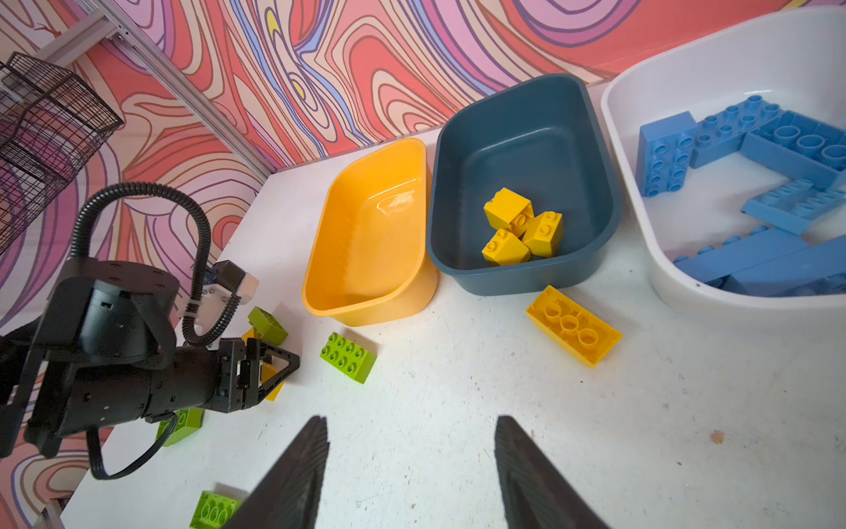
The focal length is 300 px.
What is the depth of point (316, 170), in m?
0.666
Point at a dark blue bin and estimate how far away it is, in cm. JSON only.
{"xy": [524, 142], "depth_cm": 39.2}
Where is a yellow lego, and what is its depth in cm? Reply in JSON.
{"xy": [583, 335], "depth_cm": 23.0}
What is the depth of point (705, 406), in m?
0.196
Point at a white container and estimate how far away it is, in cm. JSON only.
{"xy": [732, 65], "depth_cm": 27.0}
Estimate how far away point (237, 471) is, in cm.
35.0
